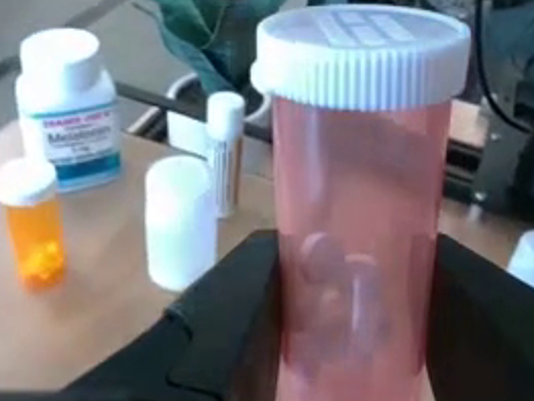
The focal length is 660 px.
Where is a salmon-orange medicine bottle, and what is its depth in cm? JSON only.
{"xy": [25, 184], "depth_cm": 28.7}
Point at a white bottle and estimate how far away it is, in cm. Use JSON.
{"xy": [62, 84], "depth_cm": 34.0}
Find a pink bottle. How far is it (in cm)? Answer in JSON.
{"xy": [361, 64], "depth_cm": 7.5}
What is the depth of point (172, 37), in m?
0.541
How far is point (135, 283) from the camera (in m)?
0.327
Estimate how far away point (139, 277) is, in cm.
33.1
